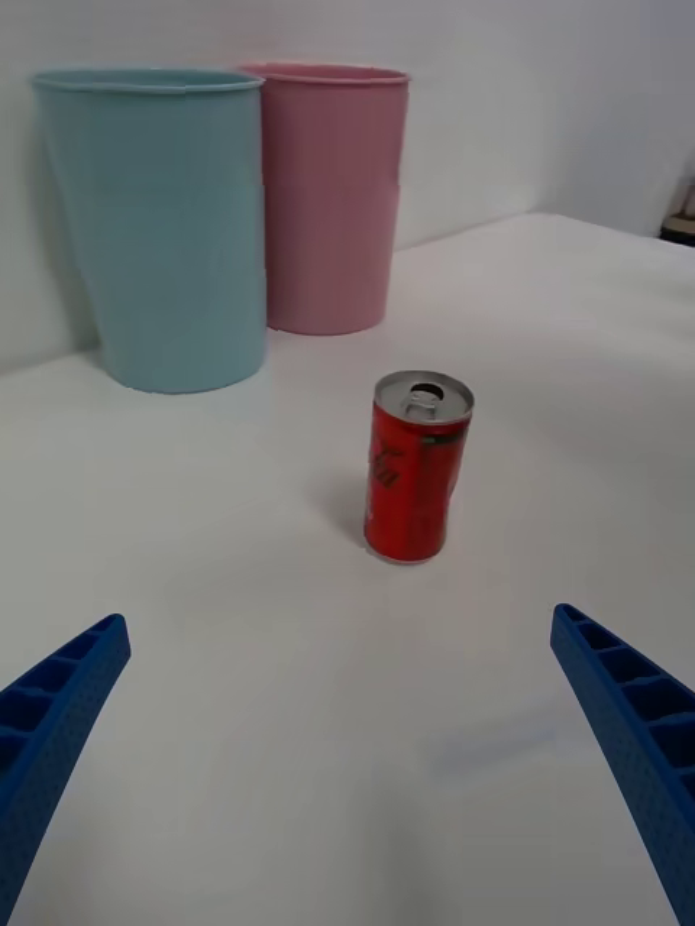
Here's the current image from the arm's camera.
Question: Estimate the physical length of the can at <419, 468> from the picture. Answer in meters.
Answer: 0.112 m

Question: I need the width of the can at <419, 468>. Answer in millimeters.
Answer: 48 mm

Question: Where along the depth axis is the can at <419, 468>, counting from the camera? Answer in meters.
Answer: 0.292 m

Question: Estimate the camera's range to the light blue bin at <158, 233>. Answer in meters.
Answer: 0.403 m

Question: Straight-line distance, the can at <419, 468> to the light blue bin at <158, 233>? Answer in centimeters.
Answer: 26.3 cm

